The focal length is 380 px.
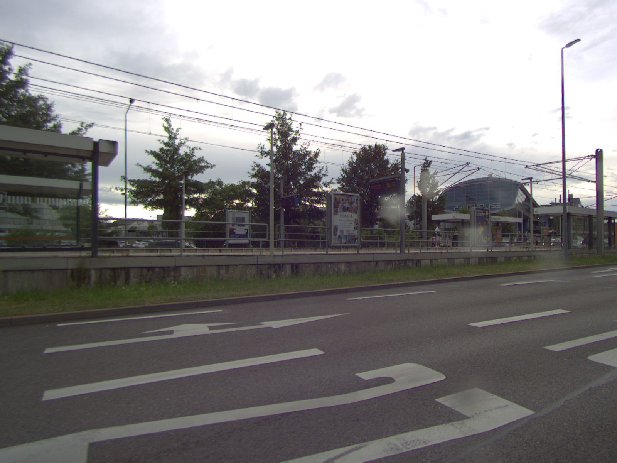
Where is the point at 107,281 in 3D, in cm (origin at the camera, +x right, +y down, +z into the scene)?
(-485, 117, 937)

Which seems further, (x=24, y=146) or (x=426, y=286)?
(x=426, y=286)

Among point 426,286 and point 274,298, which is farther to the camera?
point 426,286

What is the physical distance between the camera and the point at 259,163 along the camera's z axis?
41.3 meters

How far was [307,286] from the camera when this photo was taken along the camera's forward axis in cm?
997

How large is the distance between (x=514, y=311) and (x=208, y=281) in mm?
7327

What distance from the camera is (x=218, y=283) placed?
32.9 feet

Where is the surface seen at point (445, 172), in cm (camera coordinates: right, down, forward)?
(1201, -499, 3286)

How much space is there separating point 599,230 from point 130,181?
113 feet

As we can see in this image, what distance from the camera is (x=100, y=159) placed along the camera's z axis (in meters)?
10.5

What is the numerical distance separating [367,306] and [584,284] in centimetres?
828

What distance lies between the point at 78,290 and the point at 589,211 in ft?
99.3

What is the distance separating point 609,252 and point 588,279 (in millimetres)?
14318

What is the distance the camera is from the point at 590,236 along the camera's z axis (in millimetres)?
24813

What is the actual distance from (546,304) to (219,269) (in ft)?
27.3

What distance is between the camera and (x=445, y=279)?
41.0 feet

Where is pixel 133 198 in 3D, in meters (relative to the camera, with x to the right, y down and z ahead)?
(-14.70, -2.66, 32.64)

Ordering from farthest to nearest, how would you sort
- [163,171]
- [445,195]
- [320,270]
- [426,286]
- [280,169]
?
[445,195] → [280,169] → [163,171] → [320,270] → [426,286]

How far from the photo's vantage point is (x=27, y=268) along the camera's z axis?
8.57 meters

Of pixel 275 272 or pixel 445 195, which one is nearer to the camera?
pixel 275 272

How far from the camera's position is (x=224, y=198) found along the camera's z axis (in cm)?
3988

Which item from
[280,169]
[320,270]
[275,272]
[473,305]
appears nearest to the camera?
[473,305]

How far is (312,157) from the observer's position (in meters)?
40.2
